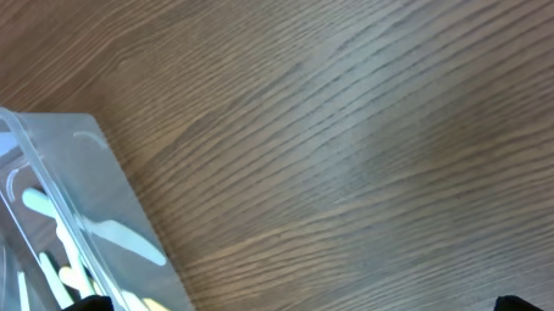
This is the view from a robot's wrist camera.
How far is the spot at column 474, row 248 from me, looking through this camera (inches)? Depth: 12.3 in.
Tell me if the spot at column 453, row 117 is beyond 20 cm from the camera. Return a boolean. true
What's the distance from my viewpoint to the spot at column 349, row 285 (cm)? Maybe 35.0 cm.
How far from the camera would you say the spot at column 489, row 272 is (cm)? The camera is 31.1 cm from the spot at column 489, row 272.
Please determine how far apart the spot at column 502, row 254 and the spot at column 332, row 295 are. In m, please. About 0.149 m.
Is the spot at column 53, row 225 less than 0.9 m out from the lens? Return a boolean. true
